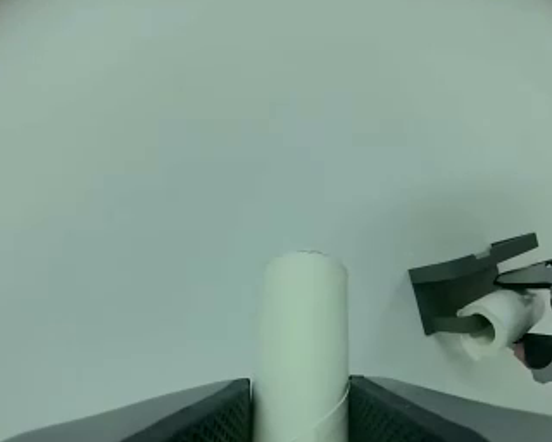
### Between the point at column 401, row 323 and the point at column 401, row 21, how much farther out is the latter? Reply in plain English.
17.1 centimeters behind.

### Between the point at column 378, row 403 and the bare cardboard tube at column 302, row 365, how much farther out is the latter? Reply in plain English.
2.5 centimeters behind.

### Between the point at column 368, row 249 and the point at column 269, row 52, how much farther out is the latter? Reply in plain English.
9.2 centimeters behind.

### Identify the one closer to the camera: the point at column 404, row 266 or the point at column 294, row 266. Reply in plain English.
It looks like the point at column 294, row 266 is nearer.

